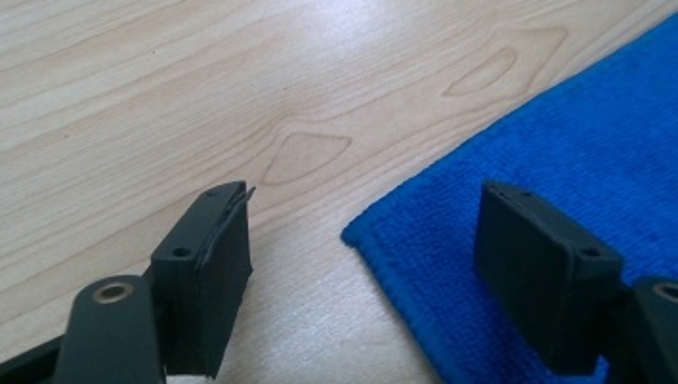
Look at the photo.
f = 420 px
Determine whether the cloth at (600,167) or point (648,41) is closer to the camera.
The cloth at (600,167)
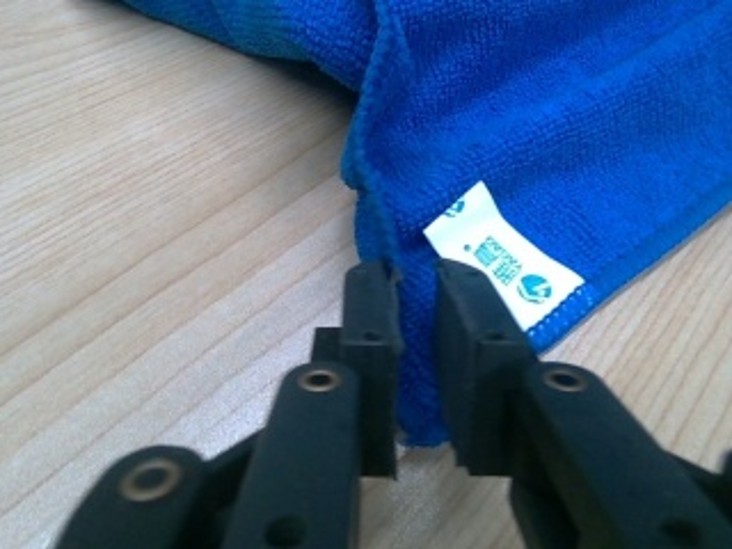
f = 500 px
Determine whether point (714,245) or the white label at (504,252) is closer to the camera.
The white label at (504,252)
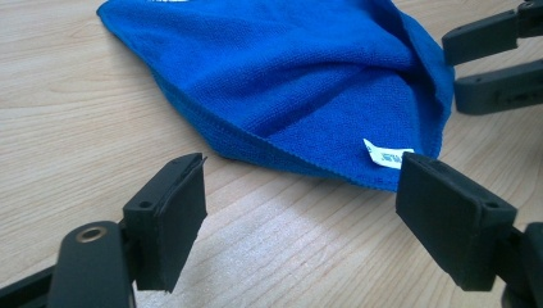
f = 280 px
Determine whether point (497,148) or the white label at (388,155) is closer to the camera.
The white label at (388,155)
